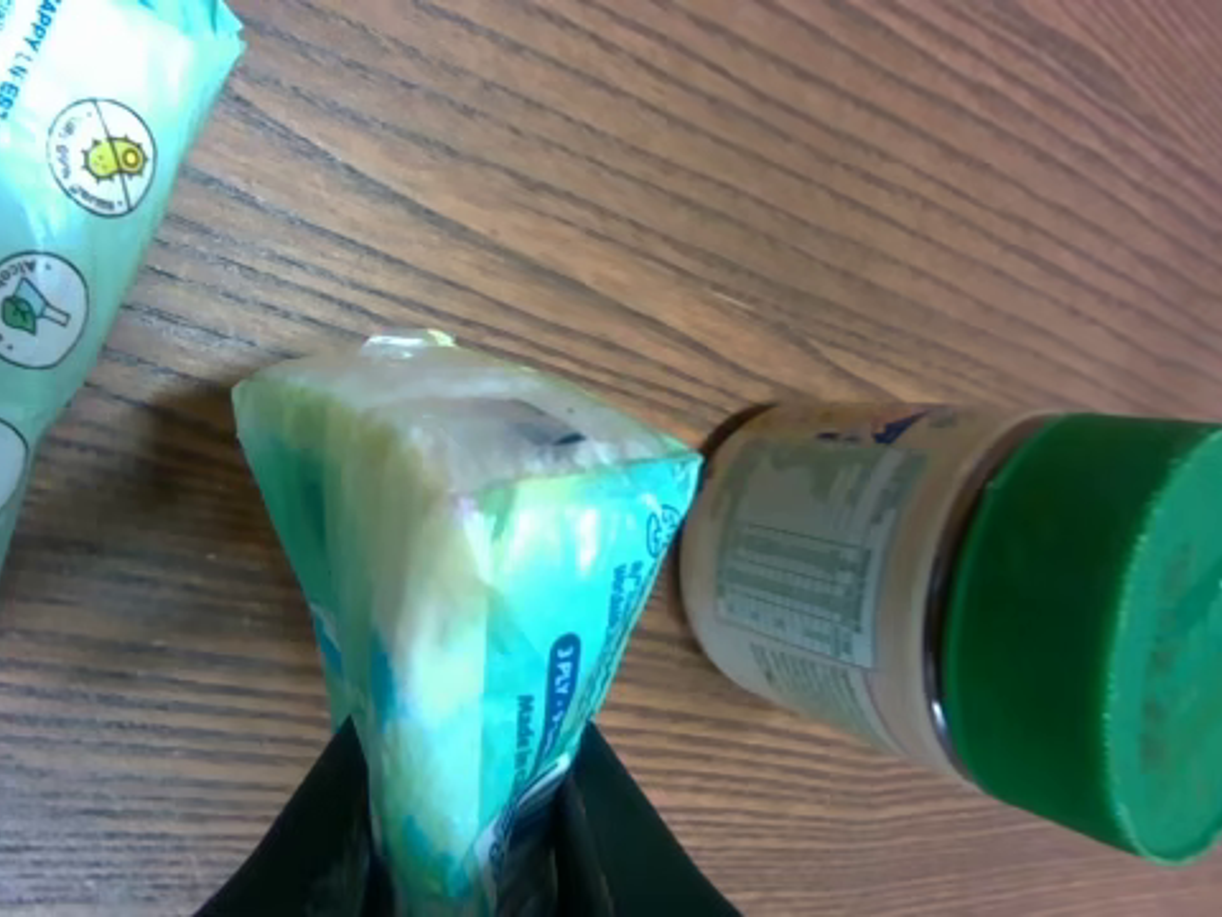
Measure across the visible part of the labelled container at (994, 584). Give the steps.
True span ≈ 6.0 cm
Opposite edges: (932, 769), (1058, 416)
Span in the image = √((1058 − 932)² + (769 − 416)²) = 375 px
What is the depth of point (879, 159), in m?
0.202
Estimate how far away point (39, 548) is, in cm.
11.8
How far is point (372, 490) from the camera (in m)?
0.073
